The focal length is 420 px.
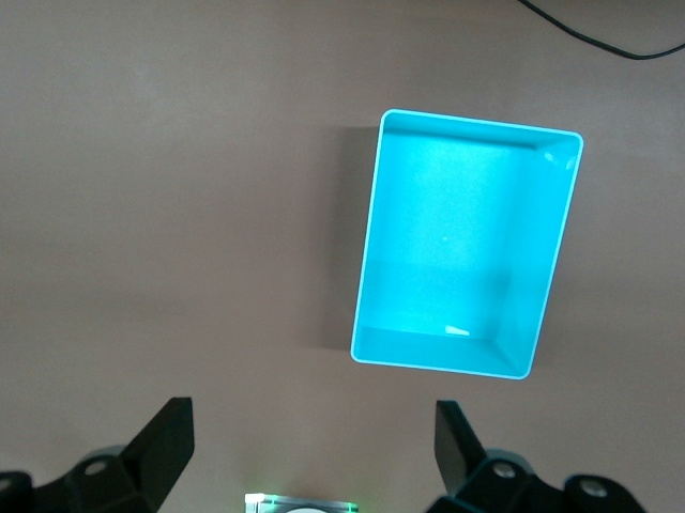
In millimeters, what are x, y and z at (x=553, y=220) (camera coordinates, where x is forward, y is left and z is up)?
(519, -263, 47)

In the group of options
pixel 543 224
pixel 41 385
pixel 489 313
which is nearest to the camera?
pixel 543 224

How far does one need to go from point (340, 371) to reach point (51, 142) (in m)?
0.543

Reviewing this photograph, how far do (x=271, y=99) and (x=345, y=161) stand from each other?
0.132 metres

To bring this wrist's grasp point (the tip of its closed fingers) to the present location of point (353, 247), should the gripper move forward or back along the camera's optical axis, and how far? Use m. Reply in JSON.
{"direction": "forward", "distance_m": 0.452}

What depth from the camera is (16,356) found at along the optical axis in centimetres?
66.0

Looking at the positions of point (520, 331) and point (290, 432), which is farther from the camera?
point (290, 432)

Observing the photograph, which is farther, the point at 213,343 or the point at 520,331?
the point at 213,343

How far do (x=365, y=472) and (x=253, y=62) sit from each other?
0.668 metres

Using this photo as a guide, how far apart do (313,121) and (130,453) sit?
52.4 cm

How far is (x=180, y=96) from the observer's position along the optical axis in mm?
571

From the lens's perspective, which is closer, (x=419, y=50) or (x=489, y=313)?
(x=419, y=50)

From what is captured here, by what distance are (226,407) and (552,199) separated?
0.581m

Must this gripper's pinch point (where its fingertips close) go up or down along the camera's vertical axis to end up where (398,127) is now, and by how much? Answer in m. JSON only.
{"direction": "up", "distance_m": 0.237}

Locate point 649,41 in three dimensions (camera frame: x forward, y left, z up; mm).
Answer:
(549, -406, 290)

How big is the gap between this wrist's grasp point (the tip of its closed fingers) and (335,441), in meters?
0.581

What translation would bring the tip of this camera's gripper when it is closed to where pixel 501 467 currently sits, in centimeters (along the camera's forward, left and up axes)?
(-6.0, -5.1, 0.7)

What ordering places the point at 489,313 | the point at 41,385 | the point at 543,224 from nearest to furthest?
the point at 543,224 < the point at 489,313 < the point at 41,385

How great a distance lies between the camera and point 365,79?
564 millimetres

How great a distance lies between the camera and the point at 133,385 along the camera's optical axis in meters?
0.670

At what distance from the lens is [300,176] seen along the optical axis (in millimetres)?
594

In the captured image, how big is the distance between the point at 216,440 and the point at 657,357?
2.385 feet

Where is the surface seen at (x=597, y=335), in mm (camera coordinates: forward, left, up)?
(641, -395, -120)

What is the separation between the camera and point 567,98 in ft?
1.857

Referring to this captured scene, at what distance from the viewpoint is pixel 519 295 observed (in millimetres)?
582

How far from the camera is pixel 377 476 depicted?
0.703 m

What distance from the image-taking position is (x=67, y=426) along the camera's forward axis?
68.9 cm
